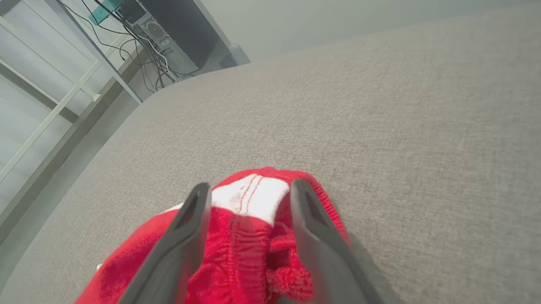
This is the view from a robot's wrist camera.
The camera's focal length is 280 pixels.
Need to know the nearer one: point (x=399, y=23) or point (x=466, y=195). Point (x=466, y=195).
distance camera point (x=229, y=158) 10.4 in.
Between point (x=466, y=195) and point (x=137, y=78), what's the distance? 61.0 in.
Is the distance from the camera to point (x=134, y=56) smaller than the distance from the camera to point (x=338, y=14)? No.
What is the Euclidean distance between point (x=363, y=128) and point (x=399, y=23)? 14.4 in.
Can you see whether point (x=137, y=78) or point (x=363, y=128) is farther from the camera? Point (x=137, y=78).
